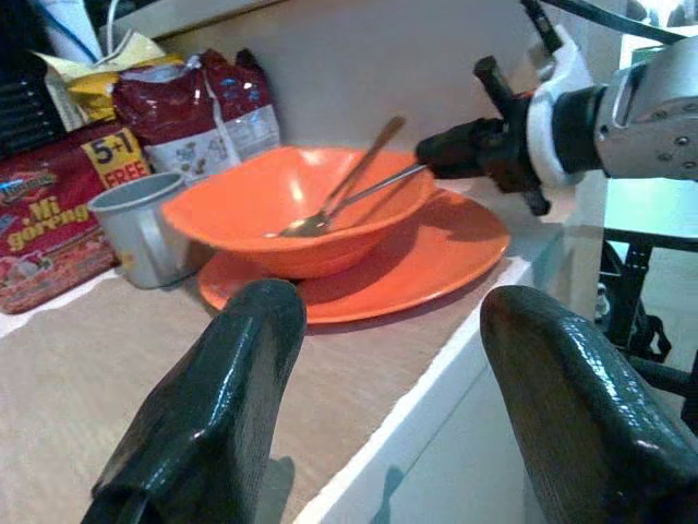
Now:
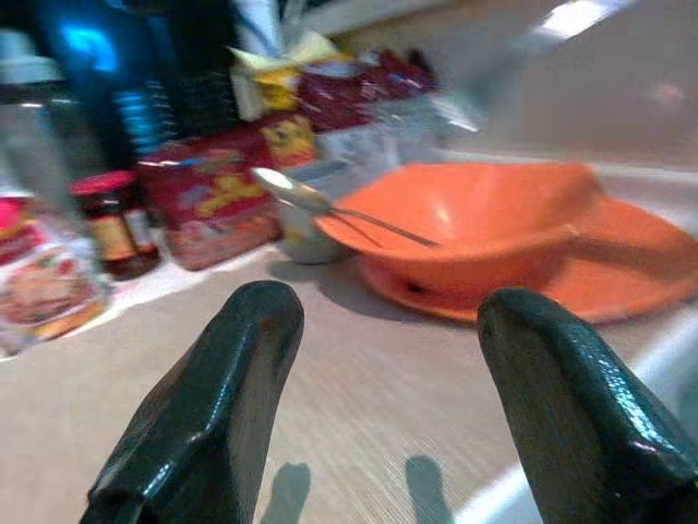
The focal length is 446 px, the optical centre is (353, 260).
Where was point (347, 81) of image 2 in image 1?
[175, 86]
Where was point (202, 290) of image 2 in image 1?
[23, 336]
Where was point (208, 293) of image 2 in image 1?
[31, 337]
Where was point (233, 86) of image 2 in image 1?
[51, 97]
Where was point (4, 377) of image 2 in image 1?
out of view
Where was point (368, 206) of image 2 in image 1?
[200, 219]
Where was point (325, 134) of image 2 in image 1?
[154, 146]
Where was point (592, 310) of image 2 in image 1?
[417, 296]
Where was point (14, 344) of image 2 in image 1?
out of view
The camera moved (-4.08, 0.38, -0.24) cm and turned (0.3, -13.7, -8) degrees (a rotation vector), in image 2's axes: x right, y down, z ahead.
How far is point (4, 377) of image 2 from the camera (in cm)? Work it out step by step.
Same point in image 1: out of view, so can't triangulate
Depth ≈ 33.7 cm
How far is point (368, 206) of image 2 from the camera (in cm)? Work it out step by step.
Same point in image 1: (200, 219)
Lens distortion: small
Without the rotation = (200, 219) rotated by (-0.3, 13.7, 8) degrees = (318, 211)
Shift in x = 318 − 368 = -50 px
Pixels from centre = 318 − 353 = -35 px
Depth = (focal length × move right − pixels from centre × move ahead) / shift = (446 × (-4.08) − (-35) × (-0.24)) / (-50) = (-1819.68 − 8.4) / (-50) = -1828.08 / (-50) = 36.6 cm
